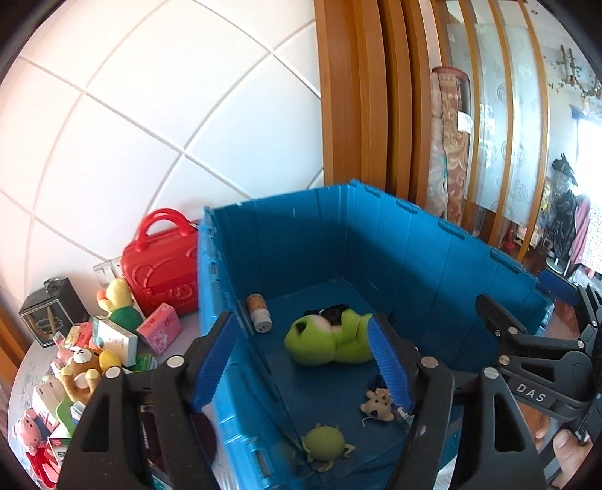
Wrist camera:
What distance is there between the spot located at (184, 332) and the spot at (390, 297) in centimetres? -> 54.9
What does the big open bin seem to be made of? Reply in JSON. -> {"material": "plastic"}
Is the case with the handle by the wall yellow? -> No, the case with the handle by the wall is red.
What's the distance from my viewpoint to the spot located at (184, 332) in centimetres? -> 55.4
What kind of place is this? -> It looks like a room in a home, with a padded-looking white wall and a wooden partition.
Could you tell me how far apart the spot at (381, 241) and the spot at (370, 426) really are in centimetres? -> 40.8
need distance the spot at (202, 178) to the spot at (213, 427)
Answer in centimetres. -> 64.3
